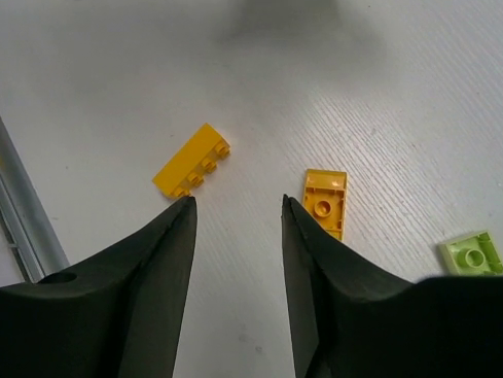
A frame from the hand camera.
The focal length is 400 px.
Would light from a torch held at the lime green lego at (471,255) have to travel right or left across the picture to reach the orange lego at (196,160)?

Left.

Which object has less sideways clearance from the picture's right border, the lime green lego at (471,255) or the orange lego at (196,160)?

The lime green lego.

